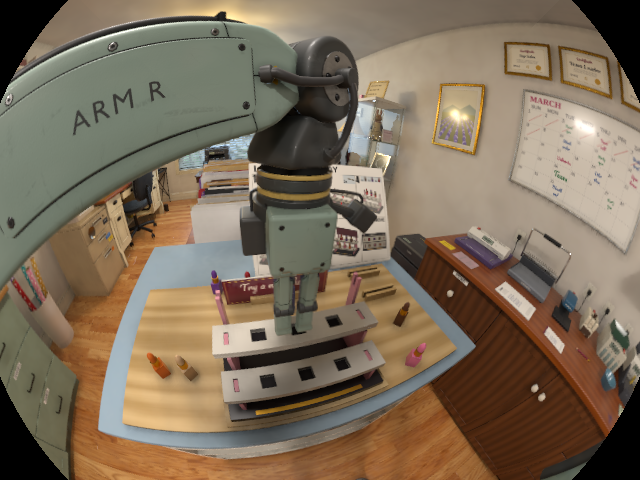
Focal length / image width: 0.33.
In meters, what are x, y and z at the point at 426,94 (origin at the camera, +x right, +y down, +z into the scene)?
(0.948, -1.296, 1.383)

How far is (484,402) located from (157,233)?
347.8 centimetres

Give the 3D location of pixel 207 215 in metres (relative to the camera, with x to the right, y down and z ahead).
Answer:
(-0.397, -0.086, 0.664)

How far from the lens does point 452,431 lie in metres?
0.67

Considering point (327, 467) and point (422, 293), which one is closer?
point (422, 293)

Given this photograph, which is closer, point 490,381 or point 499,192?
point 490,381

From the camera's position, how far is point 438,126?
1.36m

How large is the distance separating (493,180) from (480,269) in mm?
723

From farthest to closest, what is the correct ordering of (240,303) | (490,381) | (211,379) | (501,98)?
(501,98) > (490,381) > (240,303) > (211,379)

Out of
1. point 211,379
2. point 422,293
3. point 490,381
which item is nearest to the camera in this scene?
point 211,379

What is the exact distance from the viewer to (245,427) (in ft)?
0.67

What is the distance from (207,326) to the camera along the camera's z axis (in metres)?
0.35

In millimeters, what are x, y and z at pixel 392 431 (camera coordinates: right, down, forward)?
(390, 1030, 745)

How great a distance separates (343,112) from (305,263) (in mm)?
120

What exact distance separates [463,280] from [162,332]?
1086 mm

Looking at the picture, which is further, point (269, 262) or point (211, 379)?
point (211, 379)

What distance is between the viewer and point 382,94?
1.55m

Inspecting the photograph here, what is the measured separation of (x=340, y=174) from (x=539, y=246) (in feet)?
4.15

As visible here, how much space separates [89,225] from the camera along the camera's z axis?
96.1 centimetres

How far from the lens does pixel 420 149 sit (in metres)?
1.62

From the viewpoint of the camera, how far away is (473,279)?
71.7 cm

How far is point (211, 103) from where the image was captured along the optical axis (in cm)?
6.8

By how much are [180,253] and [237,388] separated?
1.658 feet
